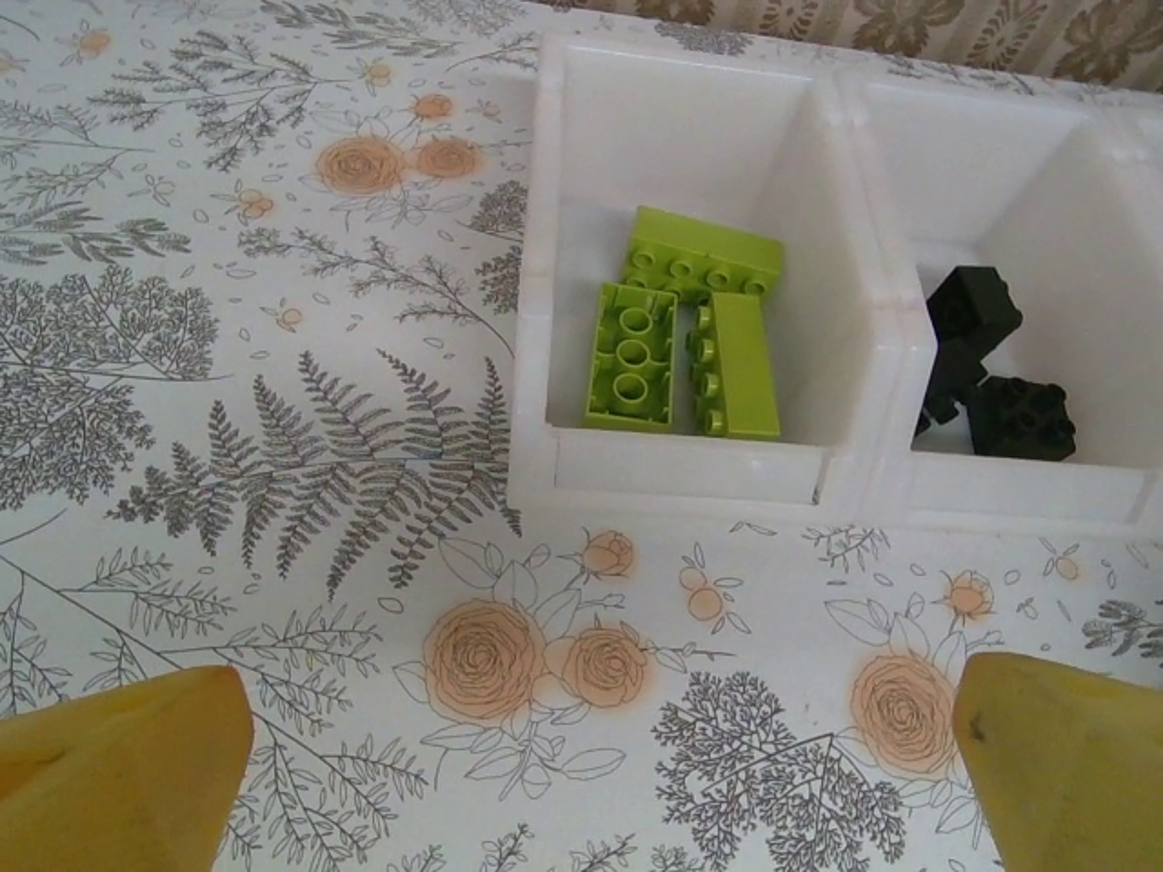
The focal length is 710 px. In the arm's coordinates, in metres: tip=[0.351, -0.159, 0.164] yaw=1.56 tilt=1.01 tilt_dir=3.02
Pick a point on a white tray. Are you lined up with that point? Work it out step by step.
White tray: at (885, 180)
Where the gripper would land if lowered vertically: (524, 794)
Offset right in the image: about 0.119 m
Offset up in the image: about 0.195 m
Image right, in the arm's axes = (cos(yaw), sin(yaw)) = (cos(1.56), sin(1.56)) = (0.011, 1.000)
Image up, in the arm's axes = (-sin(yaw), cos(yaw)) = (-1.000, 0.011)
Move = offset right * image right + offset up * image up = 0.119 * (0.011, 1.000) + 0.195 * (-1.000, 0.011) = (-0.194, 0.121) m
Target = tip + move = (0.351, -0.159) + (-0.194, 0.121) = (0.157, -0.038) m
Length of the move = sqrt((-0.194)^2 + 0.121^2) = 0.229 m
Lined up (within 0.02 m)? 0.229 >= 0.02, so no
